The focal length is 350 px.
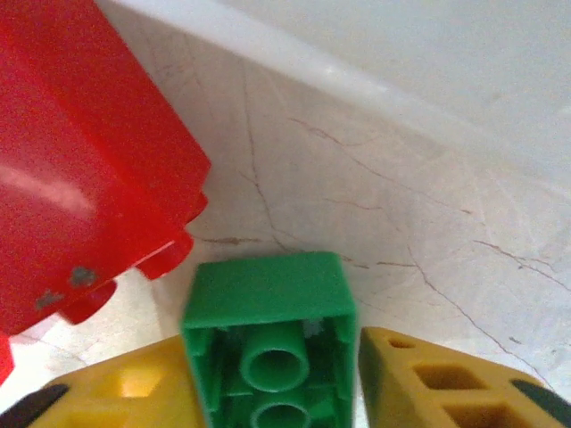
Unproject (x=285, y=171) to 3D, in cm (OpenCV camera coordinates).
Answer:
(0.1, -0.9, 7.4)

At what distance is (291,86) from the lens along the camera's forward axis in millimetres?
66

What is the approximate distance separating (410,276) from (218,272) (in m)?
0.048

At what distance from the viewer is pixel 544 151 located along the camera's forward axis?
74mm

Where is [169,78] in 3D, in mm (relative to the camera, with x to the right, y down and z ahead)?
(-21, -25, 65)

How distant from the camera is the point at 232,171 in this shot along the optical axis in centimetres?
7.3

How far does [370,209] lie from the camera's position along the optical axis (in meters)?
0.079

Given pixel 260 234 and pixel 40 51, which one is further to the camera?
pixel 260 234

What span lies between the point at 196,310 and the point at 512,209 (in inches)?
2.89

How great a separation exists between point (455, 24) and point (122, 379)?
92mm

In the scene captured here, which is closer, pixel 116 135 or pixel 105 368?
pixel 116 135

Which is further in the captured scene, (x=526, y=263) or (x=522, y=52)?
(x=526, y=263)

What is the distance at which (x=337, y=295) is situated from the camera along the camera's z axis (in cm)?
6.7

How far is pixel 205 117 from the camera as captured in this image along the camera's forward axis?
6.8 cm

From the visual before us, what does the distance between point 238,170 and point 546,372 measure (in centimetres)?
11.1

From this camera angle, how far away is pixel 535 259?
8.7cm

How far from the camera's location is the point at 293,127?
0.229 ft
